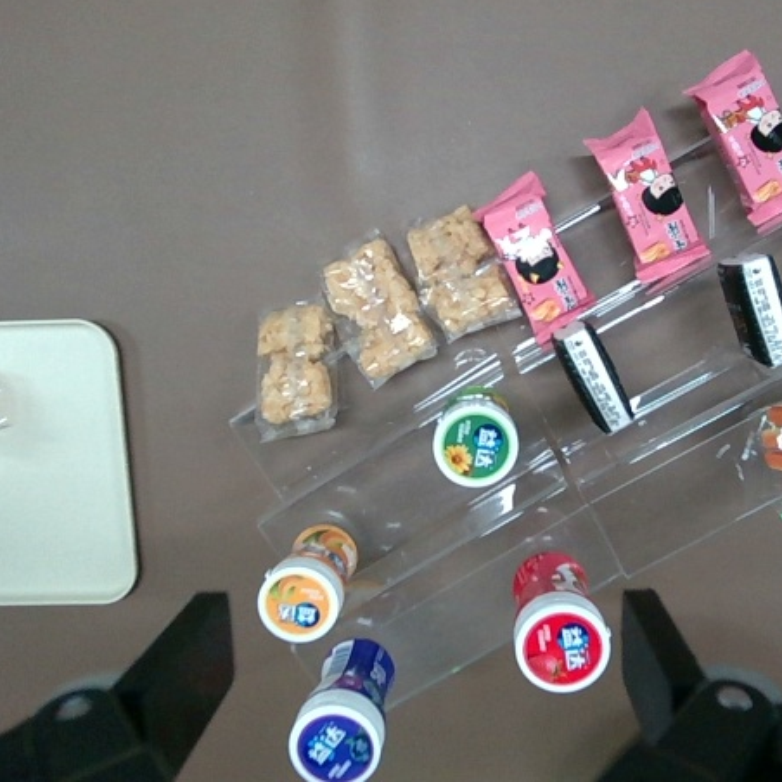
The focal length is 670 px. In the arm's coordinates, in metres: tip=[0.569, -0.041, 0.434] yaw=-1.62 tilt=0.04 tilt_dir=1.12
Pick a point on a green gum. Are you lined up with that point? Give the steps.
Green gum: pixel (478, 442)
Where the gripper would land: (479, 402)
Gap right in the picture ≈ -0.002 m
Gap up in the picture ≈ -0.025 m
Picture right, in the arm's axes = (cos(yaw), sin(yaw)) = (cos(-1.62), sin(-1.62)) = (-0.049, -0.999)
Picture up, in the arm's axes = (-sin(yaw), cos(yaw)) = (0.999, -0.049)
Move = gap right × picture right + gap up × picture up = -0.002 × (-0.049, -0.999) + (-0.025) × (0.999, -0.049) = (-0.025, 0.003) m
Target = tip + move = (0.569, -0.041) + (-0.025, 0.003) = (0.544, -0.038) m
Length of the move = √((-0.025)² + 0.003²) = 0.025 m
Lined up (within 0.02 m)? 0.025 ≥ 0.02, so no
